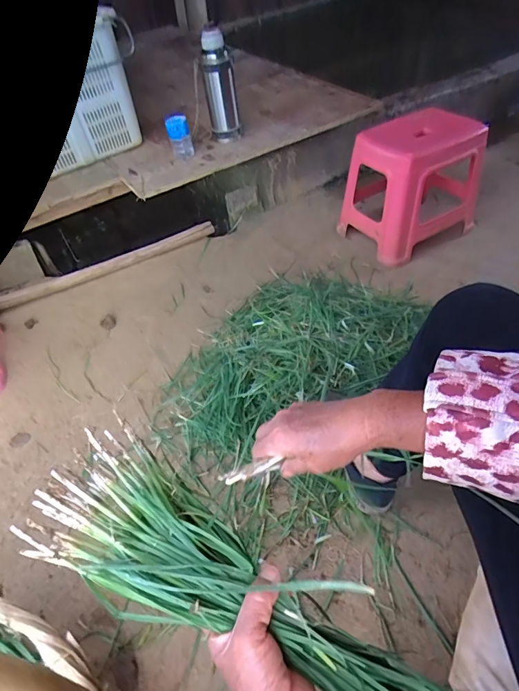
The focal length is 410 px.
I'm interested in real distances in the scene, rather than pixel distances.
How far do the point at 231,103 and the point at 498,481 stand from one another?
4.389 feet

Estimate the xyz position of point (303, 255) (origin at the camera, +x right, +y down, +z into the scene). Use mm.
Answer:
(144, -295, 1356)

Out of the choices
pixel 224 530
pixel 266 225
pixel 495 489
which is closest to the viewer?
pixel 495 489

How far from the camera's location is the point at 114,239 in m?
2.058

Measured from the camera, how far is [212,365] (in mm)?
1012

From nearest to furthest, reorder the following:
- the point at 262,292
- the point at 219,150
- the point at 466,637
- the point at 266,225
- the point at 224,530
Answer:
the point at 224,530 < the point at 466,637 < the point at 262,292 < the point at 219,150 < the point at 266,225

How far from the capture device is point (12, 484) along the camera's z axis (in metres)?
0.854

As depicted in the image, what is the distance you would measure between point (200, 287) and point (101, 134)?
60.4 centimetres

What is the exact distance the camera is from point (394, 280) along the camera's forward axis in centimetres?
119.4

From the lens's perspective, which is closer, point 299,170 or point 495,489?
point 495,489

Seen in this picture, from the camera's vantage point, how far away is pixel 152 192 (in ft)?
3.861

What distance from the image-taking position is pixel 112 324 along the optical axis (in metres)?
1.144

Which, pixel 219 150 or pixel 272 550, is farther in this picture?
pixel 219 150

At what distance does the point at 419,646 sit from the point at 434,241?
104.7cm

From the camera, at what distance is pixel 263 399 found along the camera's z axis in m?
0.881

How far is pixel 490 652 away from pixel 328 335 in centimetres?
59.9

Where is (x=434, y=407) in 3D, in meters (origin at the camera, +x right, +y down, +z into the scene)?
(0.138, 0.049, 0.327)

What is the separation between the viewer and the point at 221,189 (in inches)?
68.19

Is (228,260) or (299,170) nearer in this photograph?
(228,260)

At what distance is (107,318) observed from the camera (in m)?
1.140

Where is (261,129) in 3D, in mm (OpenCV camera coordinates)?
(6, -733, 1406)

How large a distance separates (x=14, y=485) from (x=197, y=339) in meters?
0.515

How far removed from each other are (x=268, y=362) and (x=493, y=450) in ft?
1.810
